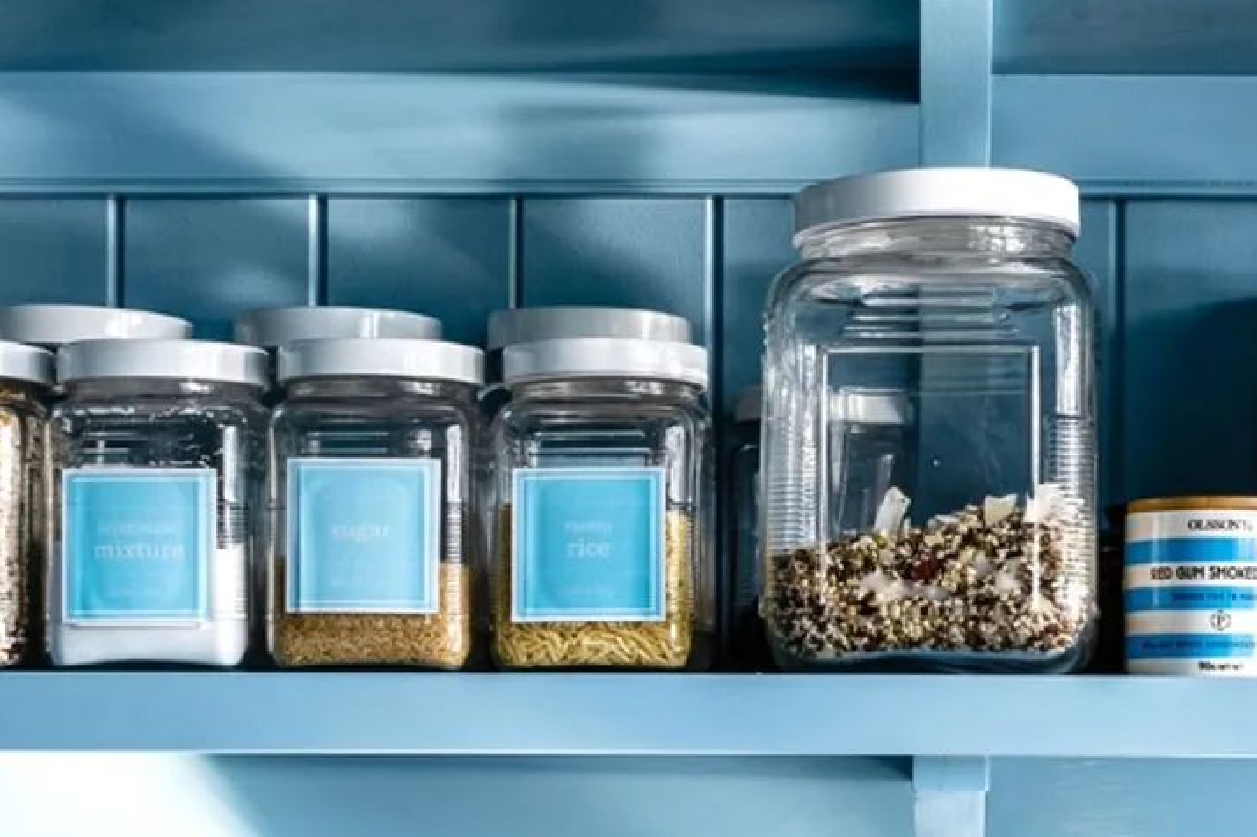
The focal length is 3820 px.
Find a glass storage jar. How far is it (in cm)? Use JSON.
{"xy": [930, 426], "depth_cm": 174.4}
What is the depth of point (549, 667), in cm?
168.7
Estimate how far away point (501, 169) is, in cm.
194.3
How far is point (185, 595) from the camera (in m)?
1.659
